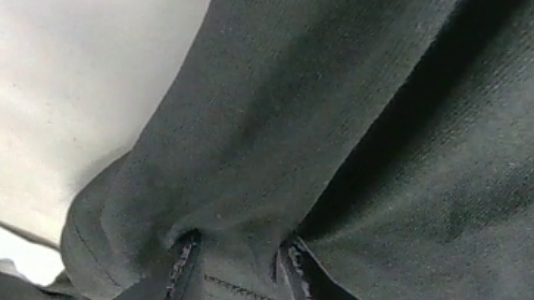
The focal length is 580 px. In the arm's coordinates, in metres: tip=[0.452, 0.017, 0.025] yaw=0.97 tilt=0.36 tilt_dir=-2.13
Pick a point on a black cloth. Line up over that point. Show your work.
Black cloth: pixel (437, 80)
Going straight down, the gripper lands at: (237, 247)
Gap right in the picture ~ 0.034 m
Gap up in the picture ~ 0.063 m
Picture right, in the arm's axes = (cos(yaw), sin(yaw)) = (cos(0.97), sin(0.97)) = (0.565, 0.825)
Picture up, in the arm's axes = (-sin(yaw), cos(yaw)) = (-0.825, 0.565)
Move = gap right * picture right + gap up * picture up = 0.034 * (0.565, 0.825) + 0.063 * (-0.825, 0.565) = (-0.033, 0.064) m
Goal = tip + move = (0.452, 0.017) + (-0.033, 0.064) = (0.419, 0.081) m
Distance to move = sqrt((-0.033)**2 + 0.064**2) = 0.072 m
Already lined up (within 0.02 m)? 0.072 >= 0.02, so no
